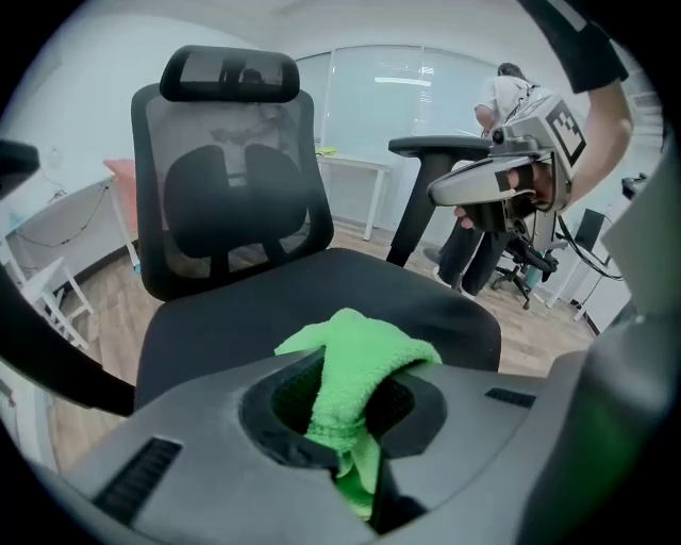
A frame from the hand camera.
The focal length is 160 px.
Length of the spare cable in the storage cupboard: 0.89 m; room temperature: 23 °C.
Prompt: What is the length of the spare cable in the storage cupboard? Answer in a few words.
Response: 0.89 m

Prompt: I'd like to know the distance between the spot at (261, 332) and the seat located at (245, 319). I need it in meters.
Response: 0.040

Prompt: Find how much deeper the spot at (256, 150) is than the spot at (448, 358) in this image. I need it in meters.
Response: 0.138

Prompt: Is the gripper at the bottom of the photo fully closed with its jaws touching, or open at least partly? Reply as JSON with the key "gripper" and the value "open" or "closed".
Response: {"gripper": "open"}

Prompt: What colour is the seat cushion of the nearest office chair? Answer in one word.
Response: Black

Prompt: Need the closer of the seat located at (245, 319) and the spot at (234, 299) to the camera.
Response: seat located at (245, 319)

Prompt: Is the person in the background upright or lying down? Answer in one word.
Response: Upright

